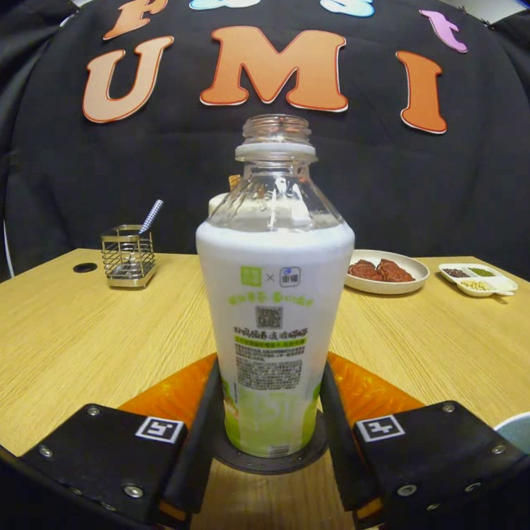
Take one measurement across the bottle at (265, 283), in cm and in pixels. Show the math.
True size ≈ 5.0 cm
Edge pixels: (202, 270), (339, 300)
Size in pixels = √((339 - 202)² + (300 - 270)²) = 140 px
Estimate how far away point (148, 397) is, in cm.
8.9
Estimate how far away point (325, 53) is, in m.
0.490
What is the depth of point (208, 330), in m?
0.276
